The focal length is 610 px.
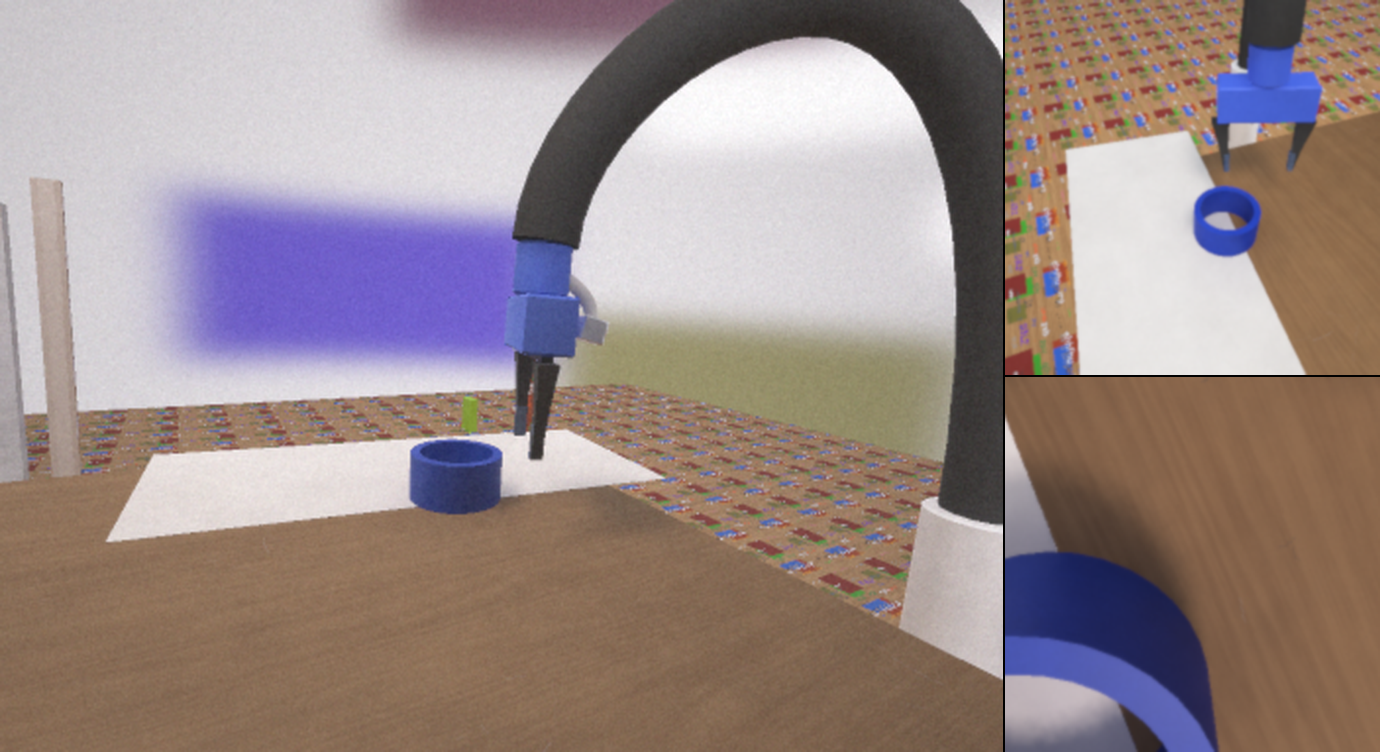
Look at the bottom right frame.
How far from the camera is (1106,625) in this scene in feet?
0.489

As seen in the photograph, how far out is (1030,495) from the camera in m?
0.173

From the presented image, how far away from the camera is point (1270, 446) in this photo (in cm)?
17.1

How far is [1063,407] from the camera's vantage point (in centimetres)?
16.3

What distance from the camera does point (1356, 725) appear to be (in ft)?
0.688

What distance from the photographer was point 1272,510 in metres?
0.178
